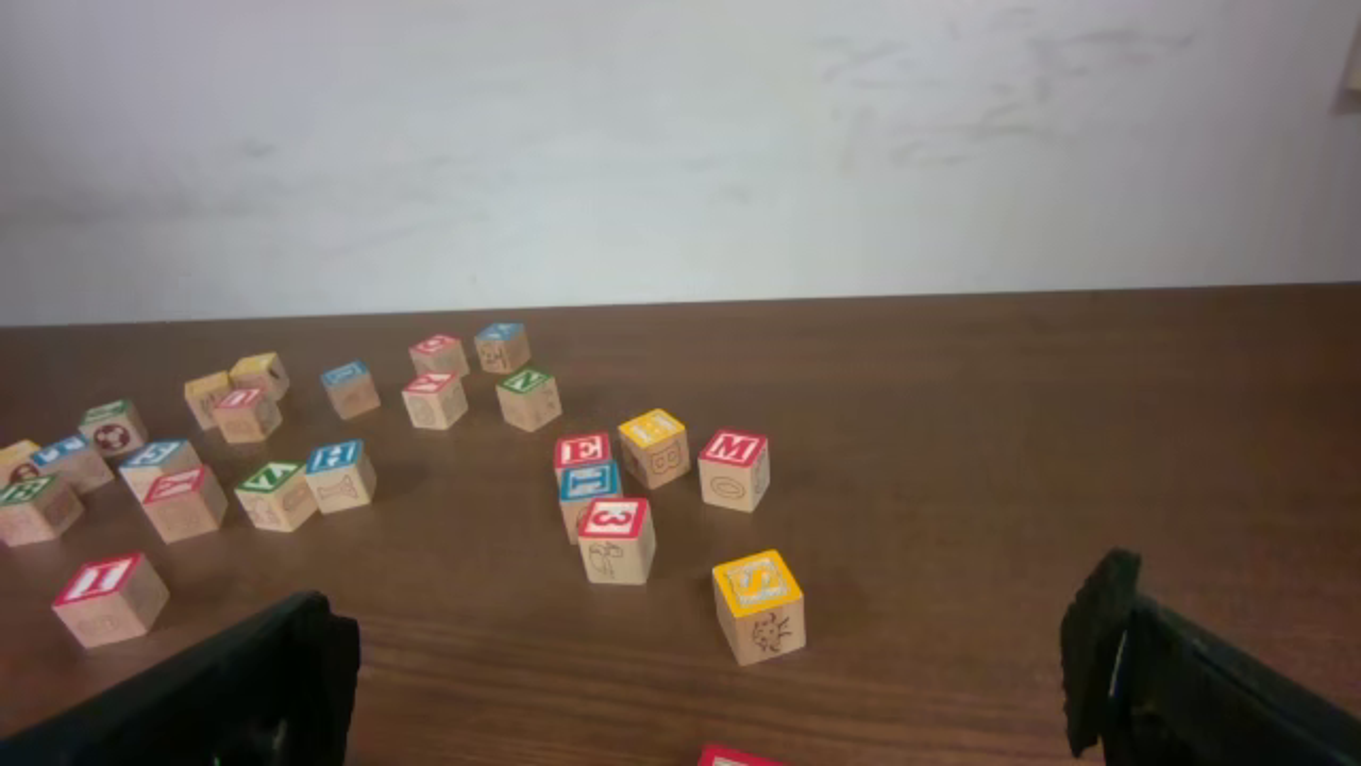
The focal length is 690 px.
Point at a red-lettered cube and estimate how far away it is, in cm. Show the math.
Position in the image: (186, 498)
Endpoints: (176, 475), (194, 534)
Span in pixels = √((194 − 176)² + (534 − 475)²) = 62 px
Real span ≈ 3.7 cm
Depth = focal length × real span / span in pixels = 690 × 3.7 / 62 = 41.2 cm
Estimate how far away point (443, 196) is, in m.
0.633
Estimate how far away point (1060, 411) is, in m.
0.425
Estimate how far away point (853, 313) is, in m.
0.583
